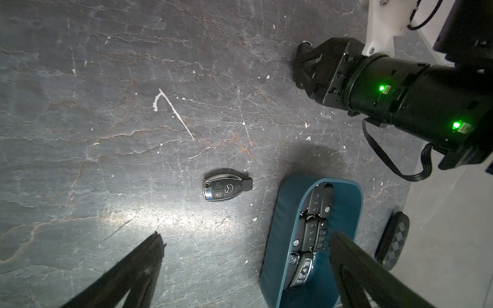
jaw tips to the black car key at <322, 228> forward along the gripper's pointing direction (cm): 18
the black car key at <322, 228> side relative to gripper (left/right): right
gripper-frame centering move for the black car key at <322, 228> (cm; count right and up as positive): 15, -20
